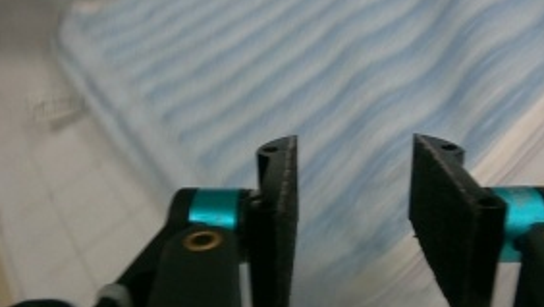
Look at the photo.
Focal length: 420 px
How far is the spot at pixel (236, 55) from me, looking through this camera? roughly 23.1 centimeters
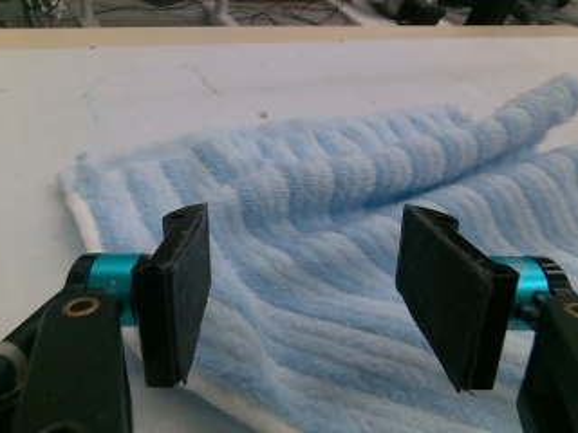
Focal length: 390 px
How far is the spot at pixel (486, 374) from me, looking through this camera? roughly 7.4 centimeters
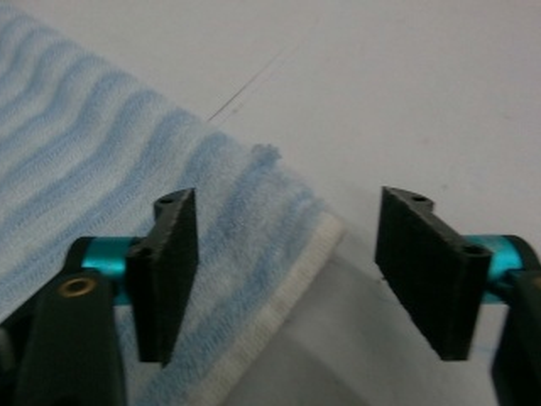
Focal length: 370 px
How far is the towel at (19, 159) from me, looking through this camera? roughly 14.6 centimeters
